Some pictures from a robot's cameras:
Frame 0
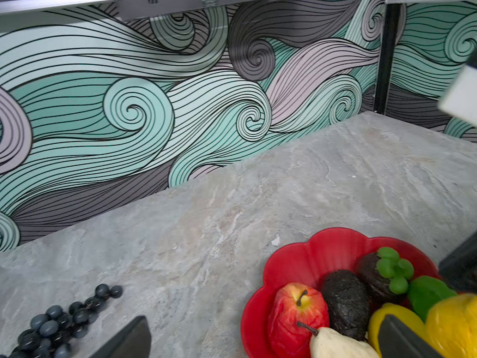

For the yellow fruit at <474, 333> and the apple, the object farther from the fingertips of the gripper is the apple.
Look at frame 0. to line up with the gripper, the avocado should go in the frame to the left.
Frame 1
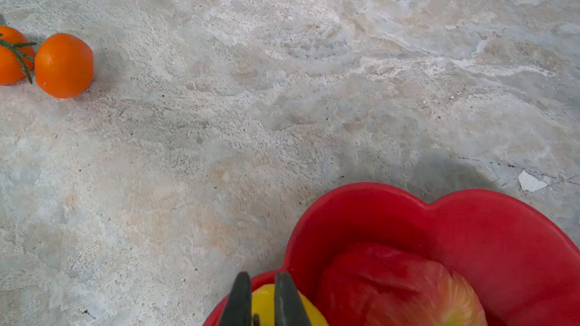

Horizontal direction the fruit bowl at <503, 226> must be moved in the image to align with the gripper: left.
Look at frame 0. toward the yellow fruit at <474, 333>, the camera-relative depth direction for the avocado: closer
